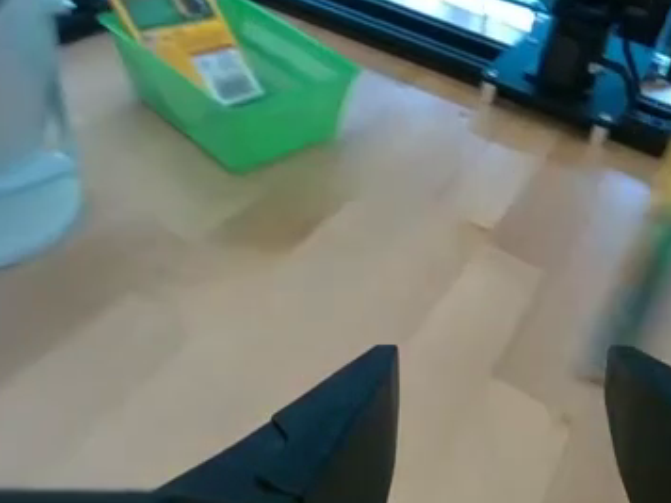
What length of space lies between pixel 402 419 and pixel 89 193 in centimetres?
24.2

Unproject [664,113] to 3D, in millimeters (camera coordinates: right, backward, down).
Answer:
(297, -514, -126)

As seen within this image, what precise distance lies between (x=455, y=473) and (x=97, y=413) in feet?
0.531

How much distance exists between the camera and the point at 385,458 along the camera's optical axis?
3.54 inches

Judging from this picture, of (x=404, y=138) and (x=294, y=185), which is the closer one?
(x=294, y=185)

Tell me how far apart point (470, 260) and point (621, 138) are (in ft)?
0.759

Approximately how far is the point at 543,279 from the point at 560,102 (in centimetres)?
21.2

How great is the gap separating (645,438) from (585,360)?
0.262 metres

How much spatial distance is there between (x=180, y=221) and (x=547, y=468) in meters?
0.255

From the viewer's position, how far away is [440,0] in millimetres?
666

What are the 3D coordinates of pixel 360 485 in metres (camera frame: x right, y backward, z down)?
(0.003, -0.077, 0.029)

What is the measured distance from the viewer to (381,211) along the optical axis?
16.20 inches

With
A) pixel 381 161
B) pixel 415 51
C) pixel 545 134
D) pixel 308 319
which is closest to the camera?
pixel 308 319

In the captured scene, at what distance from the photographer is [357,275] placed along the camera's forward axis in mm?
364

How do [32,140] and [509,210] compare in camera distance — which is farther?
[509,210]

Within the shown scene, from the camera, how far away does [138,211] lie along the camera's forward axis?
39.4cm

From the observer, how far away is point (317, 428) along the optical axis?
0.239 feet

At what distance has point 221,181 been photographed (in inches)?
16.65

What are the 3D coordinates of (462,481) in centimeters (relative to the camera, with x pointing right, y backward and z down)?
(5.7, -26.8, 10.4)

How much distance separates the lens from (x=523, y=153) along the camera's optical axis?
48.3 centimetres

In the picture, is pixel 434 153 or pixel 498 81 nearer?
pixel 434 153

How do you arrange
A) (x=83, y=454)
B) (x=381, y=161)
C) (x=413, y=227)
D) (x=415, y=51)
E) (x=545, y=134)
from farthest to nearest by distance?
(x=415, y=51)
(x=545, y=134)
(x=381, y=161)
(x=413, y=227)
(x=83, y=454)

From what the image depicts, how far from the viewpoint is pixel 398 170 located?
45.0cm
